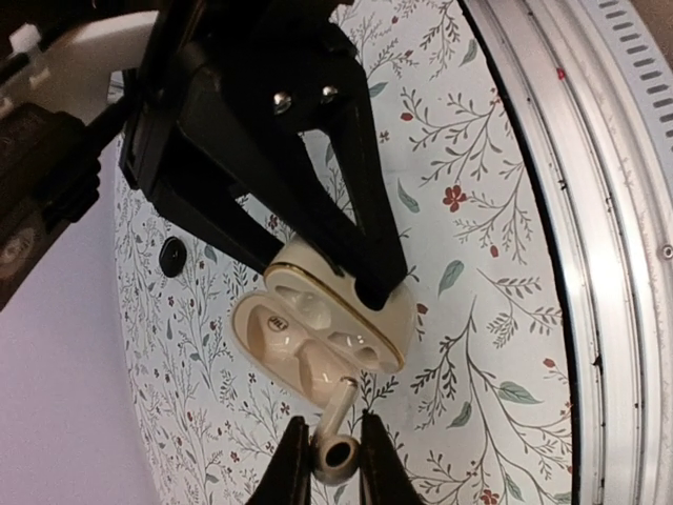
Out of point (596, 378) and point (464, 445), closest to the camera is point (596, 378).
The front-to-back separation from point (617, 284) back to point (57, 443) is 27.3cm.
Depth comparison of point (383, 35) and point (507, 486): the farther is point (383, 35).
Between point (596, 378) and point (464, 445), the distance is 11.1cm.
